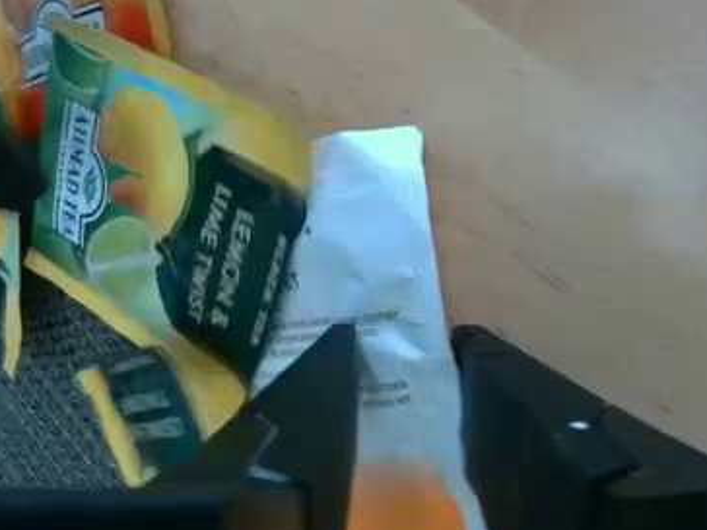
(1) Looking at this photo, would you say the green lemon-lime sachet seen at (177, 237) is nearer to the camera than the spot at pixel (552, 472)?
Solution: nope
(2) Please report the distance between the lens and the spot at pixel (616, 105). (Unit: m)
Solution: 0.082 m
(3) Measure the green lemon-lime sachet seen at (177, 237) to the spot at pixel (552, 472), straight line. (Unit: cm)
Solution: 8.2 cm
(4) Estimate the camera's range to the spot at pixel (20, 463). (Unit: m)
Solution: 0.183 m
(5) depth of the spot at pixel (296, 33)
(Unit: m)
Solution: 0.106 m
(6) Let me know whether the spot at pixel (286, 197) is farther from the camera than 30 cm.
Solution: nope
